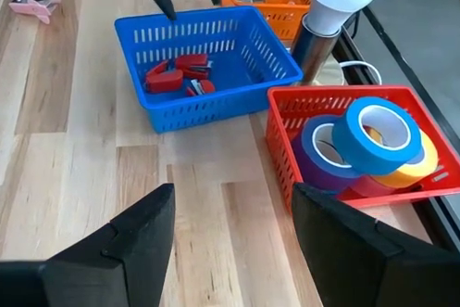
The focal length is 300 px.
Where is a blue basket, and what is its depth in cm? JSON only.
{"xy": [227, 32], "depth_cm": 33.9}
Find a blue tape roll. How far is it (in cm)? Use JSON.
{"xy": [375, 159], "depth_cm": 22.0}
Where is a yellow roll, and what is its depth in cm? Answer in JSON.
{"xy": [418, 169], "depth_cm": 24.6}
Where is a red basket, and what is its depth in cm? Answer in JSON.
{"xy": [297, 102], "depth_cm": 27.9}
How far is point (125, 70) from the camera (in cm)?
32.7
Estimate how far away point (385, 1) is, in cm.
231.6
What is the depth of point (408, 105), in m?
0.291
